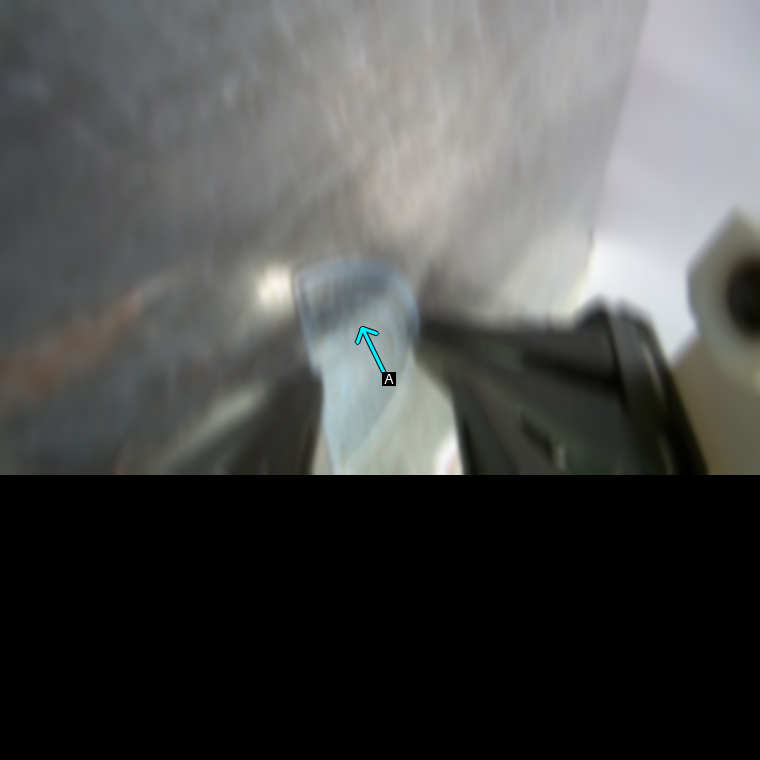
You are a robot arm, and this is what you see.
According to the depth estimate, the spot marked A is 11 cm from the camera.
